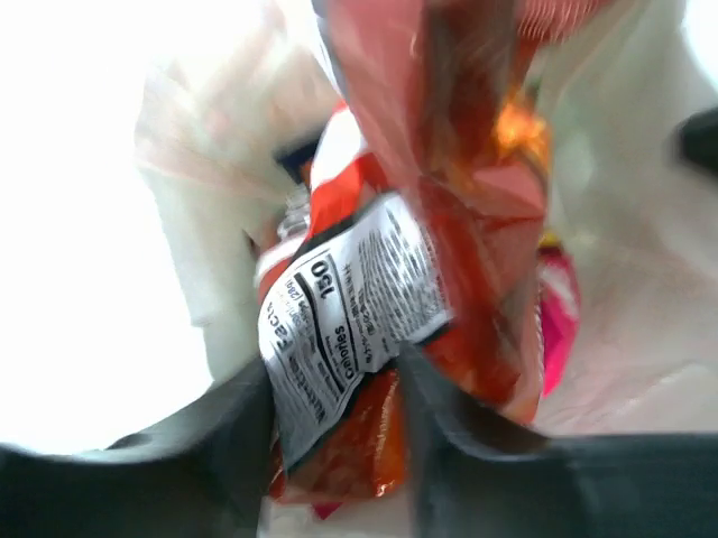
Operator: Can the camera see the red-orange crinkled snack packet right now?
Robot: Yes
